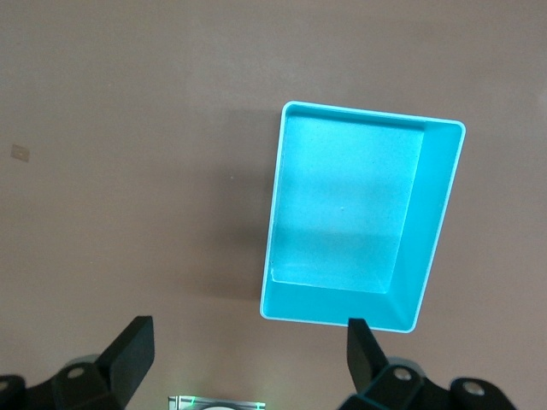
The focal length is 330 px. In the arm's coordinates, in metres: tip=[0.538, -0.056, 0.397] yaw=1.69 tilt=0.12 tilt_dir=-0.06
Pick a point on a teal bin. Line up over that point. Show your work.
Teal bin: at (365, 177)
Where the gripper would land: (271, 186)
Offset right in the picture: about 0.156 m
Offset up in the picture: about 0.015 m
Picture right, in the arm's axes = (cos(yaw), sin(yaw)) = (cos(1.69), sin(1.69)) = (-0.119, 0.993)
Picture up, in the arm's axes = (-sin(yaw), cos(yaw)) = (-0.993, -0.119)
Move = offset right * picture right + offset up * picture up = 0.156 * (-0.119, 0.993) + 0.015 * (-0.993, -0.119) = (-0.033, 0.153) m
New position = tip + move = (0.538, -0.056) + (-0.033, 0.153) = (0.505, 0.097) m
Length of the move = sqrt((-0.033)^2 + 0.153^2) = 0.157 m
Lined up already (within 0.02 m)? 0.157 >= 0.02, so no
